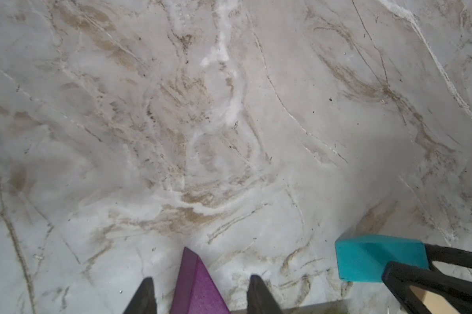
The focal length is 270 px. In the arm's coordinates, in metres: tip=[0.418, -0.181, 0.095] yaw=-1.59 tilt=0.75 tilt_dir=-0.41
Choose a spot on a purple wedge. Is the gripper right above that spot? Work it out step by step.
Purple wedge: pixel (202, 307)
Where the gripper would land: (159, 250)
Gap right in the picture ≈ 0.019 m
Gap up in the picture ≈ -0.025 m
Picture right, in the arm's axes = (cos(yaw), sin(yaw)) = (cos(-1.59), sin(-1.59)) = (-0.019, -1.000)
Picture up, in the arm's axes = (-sin(yaw), cos(yaw)) = (1.000, -0.019)
Move = gap right × picture right + gap up × picture up = 0.019 × (-0.019, -1.000) + (-0.025) × (1.000, -0.019) = (-0.025, -0.019) m
Goal = tip + move = (0.418, -0.181) + (-0.025, -0.019) = (0.393, -0.200) m
Length of the move = √((-0.025)² + (-0.019)²) = 0.031 m
Lined up (within 0.02 m)? 0.031 ≥ 0.02, so no
